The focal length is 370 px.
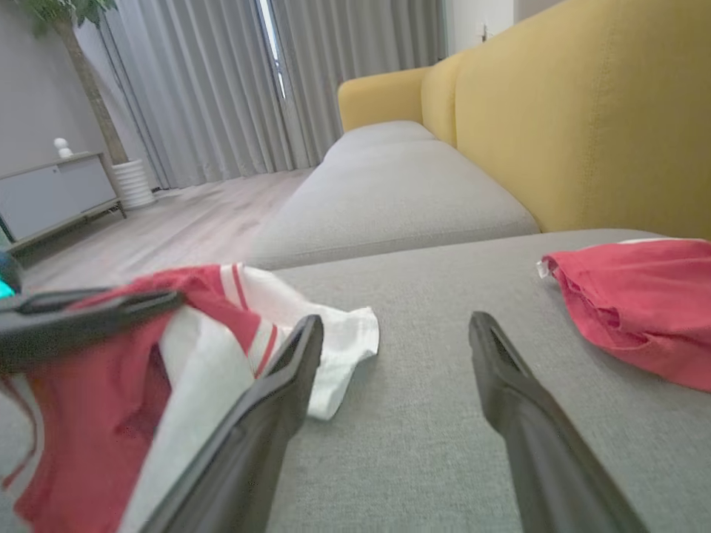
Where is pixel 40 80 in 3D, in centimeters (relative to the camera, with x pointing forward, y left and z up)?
(284.4, 227.3, 134.4)

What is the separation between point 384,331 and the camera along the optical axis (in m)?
0.298

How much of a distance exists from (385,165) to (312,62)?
2917mm

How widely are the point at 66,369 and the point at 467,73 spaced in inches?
55.34

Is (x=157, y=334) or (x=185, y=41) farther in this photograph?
(x=185, y=41)

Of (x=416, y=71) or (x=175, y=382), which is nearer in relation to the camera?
(x=175, y=382)

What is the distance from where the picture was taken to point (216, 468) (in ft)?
0.205

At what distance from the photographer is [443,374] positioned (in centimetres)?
24.3

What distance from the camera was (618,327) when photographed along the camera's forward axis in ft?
0.700

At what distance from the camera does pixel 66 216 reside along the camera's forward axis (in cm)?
245.7

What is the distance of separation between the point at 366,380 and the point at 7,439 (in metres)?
0.267

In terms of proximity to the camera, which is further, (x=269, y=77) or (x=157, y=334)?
(x=269, y=77)

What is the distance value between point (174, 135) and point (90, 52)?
2.836 feet

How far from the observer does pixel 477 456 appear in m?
0.187

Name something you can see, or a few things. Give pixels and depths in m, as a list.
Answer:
- garment [212,333]: 0.204 m

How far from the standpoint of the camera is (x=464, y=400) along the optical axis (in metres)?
0.220

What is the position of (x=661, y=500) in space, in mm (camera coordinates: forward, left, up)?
(148, -146, -111)

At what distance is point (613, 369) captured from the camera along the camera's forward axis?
0.722 feet
